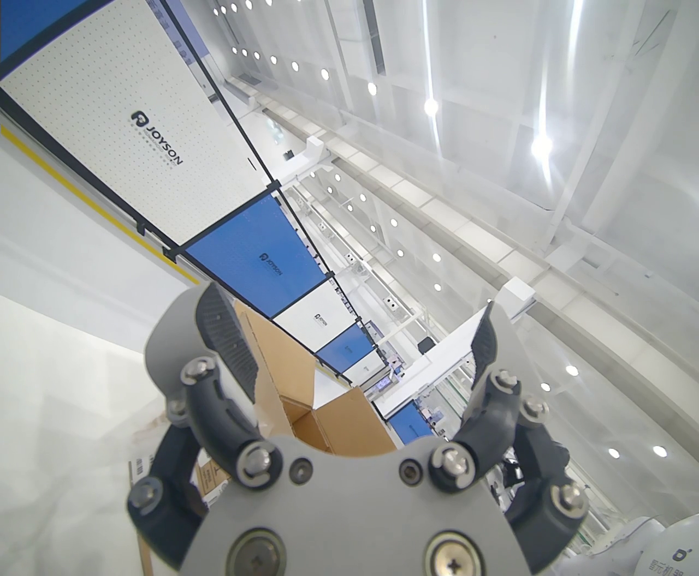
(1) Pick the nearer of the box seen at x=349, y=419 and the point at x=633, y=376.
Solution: The box seen at x=349, y=419
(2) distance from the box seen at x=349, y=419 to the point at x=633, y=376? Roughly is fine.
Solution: 900 centimeters
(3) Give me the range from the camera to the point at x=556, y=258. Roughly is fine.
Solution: 744 centimeters
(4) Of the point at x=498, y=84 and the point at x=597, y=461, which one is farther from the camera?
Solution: The point at x=597, y=461
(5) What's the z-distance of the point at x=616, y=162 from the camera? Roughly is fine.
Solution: 505 centimeters
